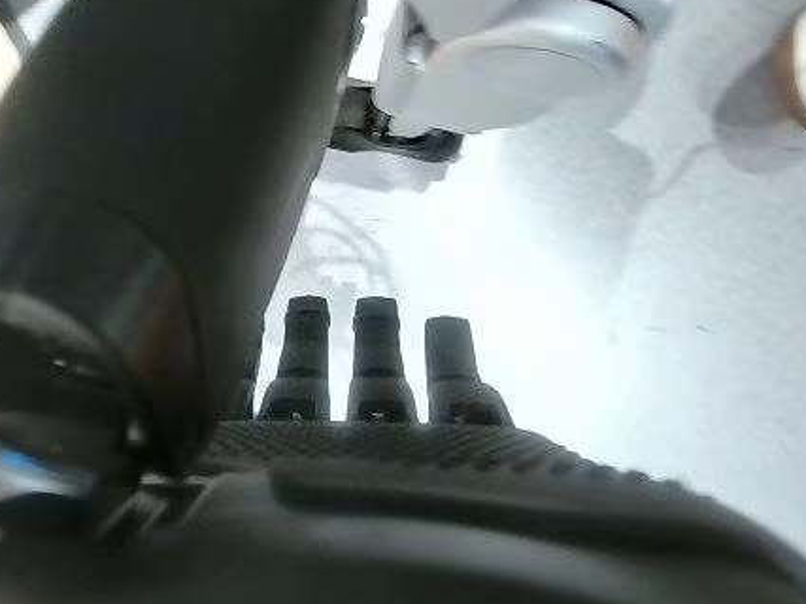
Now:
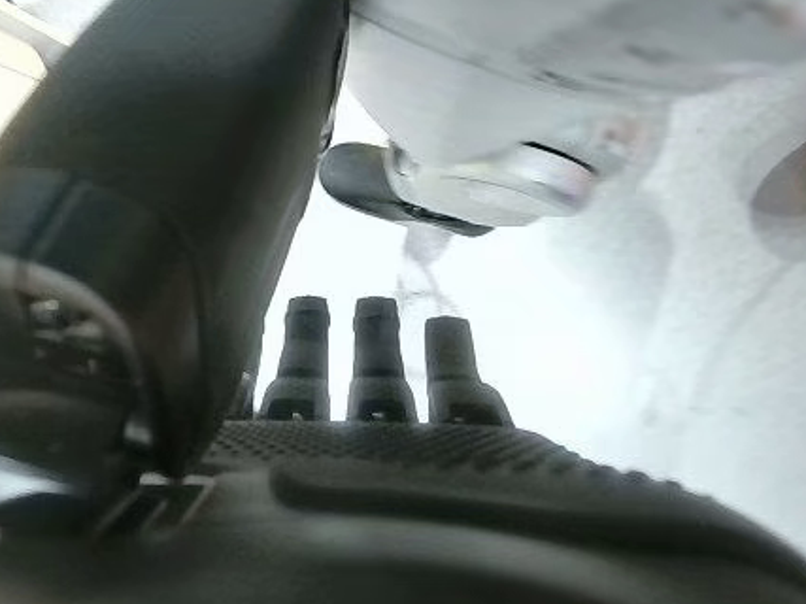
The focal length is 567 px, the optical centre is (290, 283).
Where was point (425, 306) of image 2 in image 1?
[385, 235]
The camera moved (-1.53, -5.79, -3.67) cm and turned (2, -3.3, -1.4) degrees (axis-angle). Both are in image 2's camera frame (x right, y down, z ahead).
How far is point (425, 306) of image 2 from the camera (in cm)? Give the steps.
Match in image 1: (385, 235)
Lens distortion: small
With the camera's turn undone = (385, 235) rotated by (-2, 3.3, 1.4) degrees = (420, 257)
Parallax in y = 257 - 306 = -49 px
Pixels from centre = 257 - 283 = -26 px
Depth = (focal length * move down - pixels from centre * move ahead) / parallax = (567 * (-5.79) - (-26) * (-3.67)) / (-49) = (-3282.93 - 95.42) / (-49) = -3378.35 / (-49) = 68.9 cm
